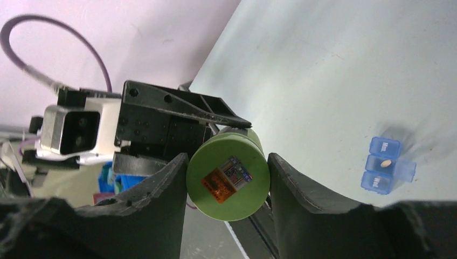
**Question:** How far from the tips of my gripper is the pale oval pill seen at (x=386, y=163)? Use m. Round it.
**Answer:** 0.32 metres

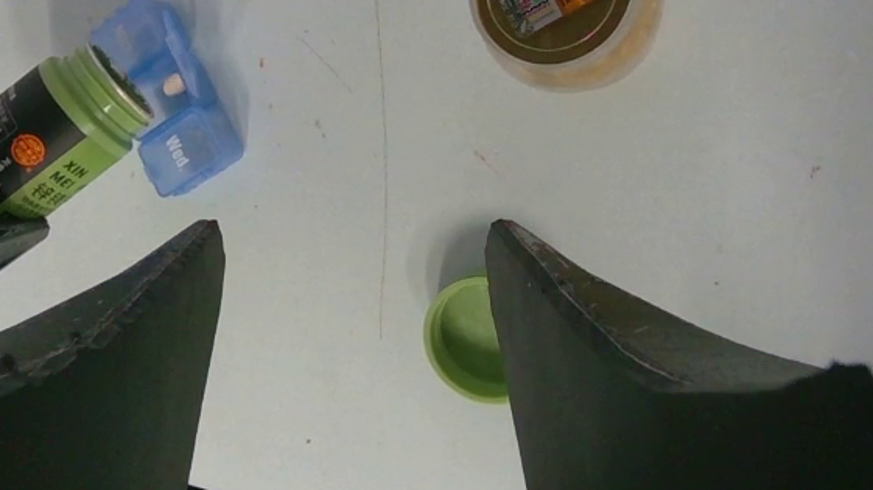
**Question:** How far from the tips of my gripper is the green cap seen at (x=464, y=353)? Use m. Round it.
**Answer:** 0.14 metres

